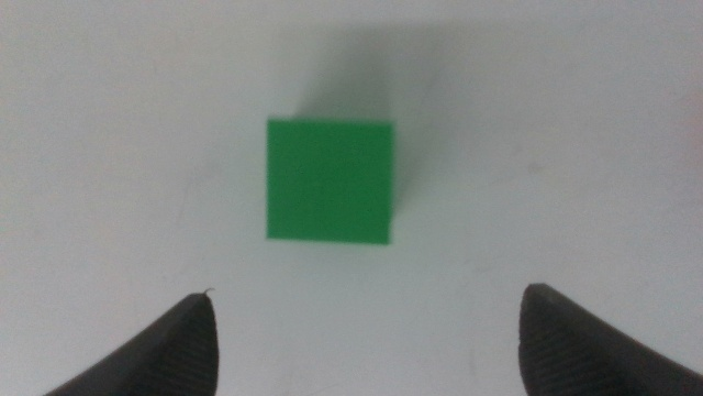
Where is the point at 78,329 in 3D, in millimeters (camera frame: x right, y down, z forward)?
(-144, 67, 258)

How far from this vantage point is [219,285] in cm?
25.1

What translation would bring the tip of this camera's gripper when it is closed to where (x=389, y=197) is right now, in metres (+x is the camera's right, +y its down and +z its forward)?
(0.009, -0.030, 0.072)

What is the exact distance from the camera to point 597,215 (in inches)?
9.28

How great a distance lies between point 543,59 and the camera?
0.229 meters

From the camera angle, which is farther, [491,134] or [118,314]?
[118,314]

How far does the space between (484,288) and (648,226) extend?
81 mm

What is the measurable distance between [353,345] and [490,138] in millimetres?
123

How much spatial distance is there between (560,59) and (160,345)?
0.686 feet

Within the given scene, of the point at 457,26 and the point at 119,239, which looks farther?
the point at 119,239

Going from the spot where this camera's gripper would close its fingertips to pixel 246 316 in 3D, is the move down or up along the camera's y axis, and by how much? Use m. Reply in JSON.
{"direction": "down", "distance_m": 0.030}

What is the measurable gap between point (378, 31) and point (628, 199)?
14.1 cm

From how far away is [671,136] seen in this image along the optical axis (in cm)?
22.9

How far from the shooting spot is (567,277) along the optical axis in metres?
0.241

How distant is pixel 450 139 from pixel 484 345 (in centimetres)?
10.4

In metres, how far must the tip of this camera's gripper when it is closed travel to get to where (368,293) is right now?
0.130

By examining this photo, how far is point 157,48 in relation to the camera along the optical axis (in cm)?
23.7

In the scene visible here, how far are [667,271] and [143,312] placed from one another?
0.258m

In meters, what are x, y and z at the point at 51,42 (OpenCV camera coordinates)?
(-0.147, -0.076, 0.239)

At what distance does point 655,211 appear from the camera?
0.767 feet

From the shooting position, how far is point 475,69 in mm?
231

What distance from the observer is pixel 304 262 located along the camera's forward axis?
247mm

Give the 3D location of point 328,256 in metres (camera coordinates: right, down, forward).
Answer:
(-0.014, 0.028, 0.246)

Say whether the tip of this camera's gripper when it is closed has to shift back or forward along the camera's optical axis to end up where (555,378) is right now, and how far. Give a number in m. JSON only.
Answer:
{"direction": "back", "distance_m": 0.018}
